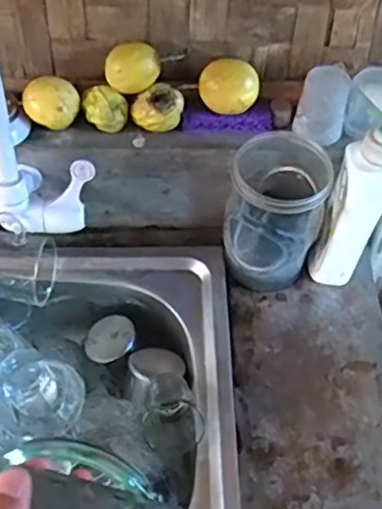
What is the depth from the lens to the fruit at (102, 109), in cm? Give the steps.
Edge pixels: (104, 84), (104, 133)
Real span parallel to the image plane: about 5.1 cm
Span in pixels = 133 - 84 = 49 px
Focal length: about 630 px
Distance = focal length * real span / span in pixels = 630 * 5.1 / 49 = 65.6 cm
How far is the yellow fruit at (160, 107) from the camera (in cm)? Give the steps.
Edge pixels: (130, 106), (184, 106)
Real span parallel to the image plane: about 5.7 cm
Span in pixels = 184 - 130 = 54 px
Distance = focal length * real span / span in pixels = 630 * 5.7 / 54 = 66.5 cm
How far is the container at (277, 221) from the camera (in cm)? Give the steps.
Edge pixels: (294, 133), (250, 289)
Real span parallel to the image plane: about 17.3 cm
Span in pixels = sqrt((294 - 250)^2 + (289 - 133)^2) = 162 px
Distance = focal length * real span / span in pixels = 630 * 17.3 / 162 = 67.3 cm
